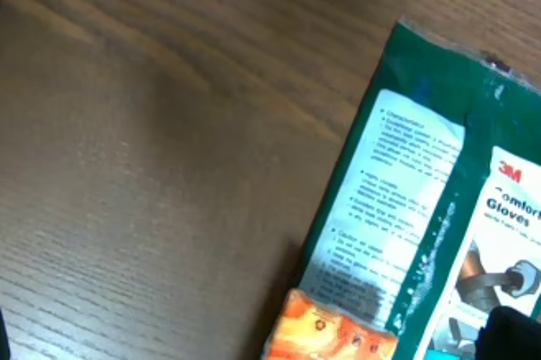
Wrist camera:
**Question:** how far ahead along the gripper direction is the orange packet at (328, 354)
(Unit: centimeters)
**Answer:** 10.0 centimeters

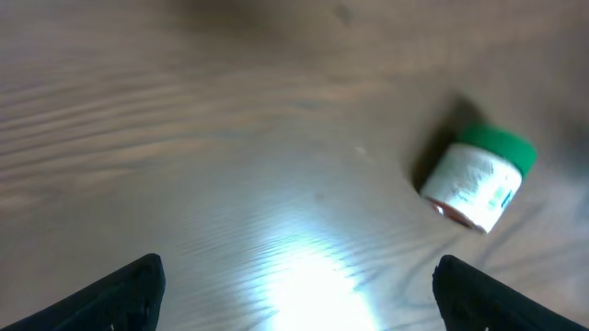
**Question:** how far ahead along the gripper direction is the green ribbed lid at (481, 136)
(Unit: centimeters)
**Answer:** 17.3 centimeters

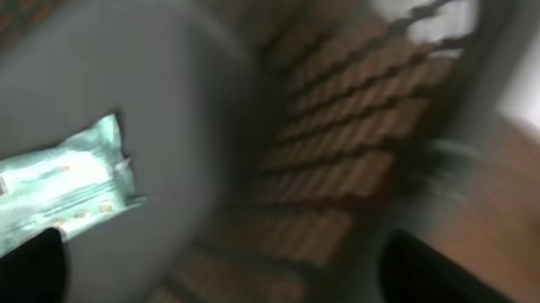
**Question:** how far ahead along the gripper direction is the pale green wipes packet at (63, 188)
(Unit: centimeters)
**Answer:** 22.0 centimeters

